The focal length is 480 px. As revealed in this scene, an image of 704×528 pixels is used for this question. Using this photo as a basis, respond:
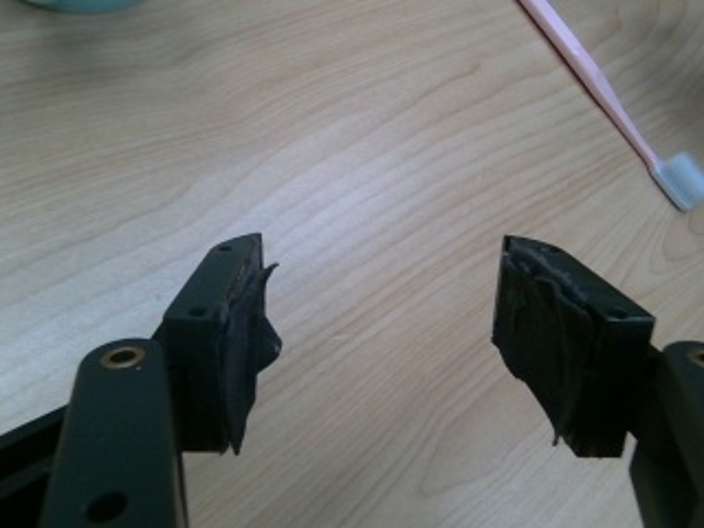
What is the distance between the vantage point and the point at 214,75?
183mm

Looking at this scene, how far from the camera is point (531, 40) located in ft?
0.86

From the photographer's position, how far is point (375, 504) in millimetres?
151

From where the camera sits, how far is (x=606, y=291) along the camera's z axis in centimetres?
8.0

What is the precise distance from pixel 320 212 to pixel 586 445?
0.401ft

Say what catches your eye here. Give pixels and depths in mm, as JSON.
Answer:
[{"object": "toothbrush", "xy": [614, 104], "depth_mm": 268}]

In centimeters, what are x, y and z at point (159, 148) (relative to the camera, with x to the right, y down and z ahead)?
(-6.8, -4.1, 16.5)

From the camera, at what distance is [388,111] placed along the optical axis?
0.21 meters

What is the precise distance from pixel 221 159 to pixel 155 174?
0.078 feet

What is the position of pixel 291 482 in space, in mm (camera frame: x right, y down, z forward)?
(-19, 67, 145)

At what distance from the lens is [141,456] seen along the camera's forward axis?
0.174 feet

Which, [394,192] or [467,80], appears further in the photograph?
[467,80]

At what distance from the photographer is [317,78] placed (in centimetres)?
20.0

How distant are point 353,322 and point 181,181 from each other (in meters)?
0.08

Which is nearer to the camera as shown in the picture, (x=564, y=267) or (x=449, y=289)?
(x=564, y=267)

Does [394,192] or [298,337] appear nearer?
[298,337]

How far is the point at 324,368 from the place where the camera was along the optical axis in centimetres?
16.0

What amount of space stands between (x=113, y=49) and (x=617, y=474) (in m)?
0.25
